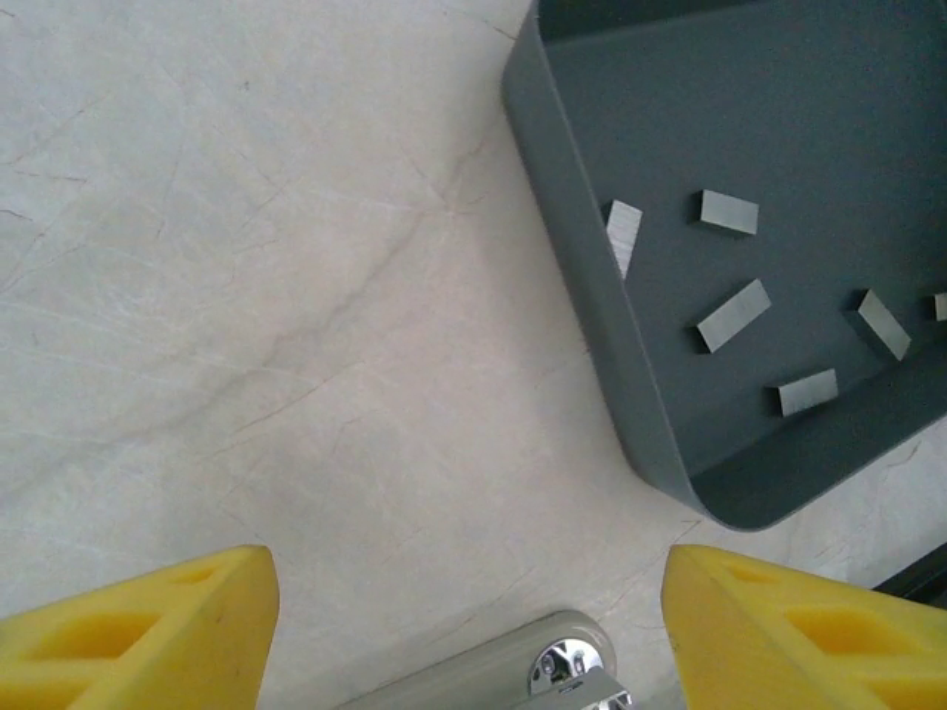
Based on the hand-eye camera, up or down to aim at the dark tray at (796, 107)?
Up.

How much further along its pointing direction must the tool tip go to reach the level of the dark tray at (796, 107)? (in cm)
~19.9cm.

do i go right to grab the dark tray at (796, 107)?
Yep.

